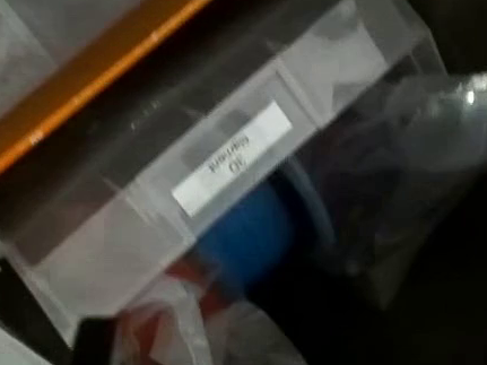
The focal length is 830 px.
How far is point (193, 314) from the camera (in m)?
0.411
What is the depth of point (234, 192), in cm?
47.2
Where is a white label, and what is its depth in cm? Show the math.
Position in the image: (231, 158)
Edges: (179, 206), (284, 111)
Size in pixels = √((284 − 179)² + (206 − 111)²) = 142 px
Physical size ≈ 8.1 cm
Distance from the camera = focal length × physical size ÷ size in pixels = 830 × 8.1 ÷ 142 = 47.3 cm
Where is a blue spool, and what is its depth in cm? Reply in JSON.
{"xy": [250, 236], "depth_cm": 56.7}
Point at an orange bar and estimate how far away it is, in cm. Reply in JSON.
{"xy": [132, 46], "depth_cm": 41.6}
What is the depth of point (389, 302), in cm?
59.2
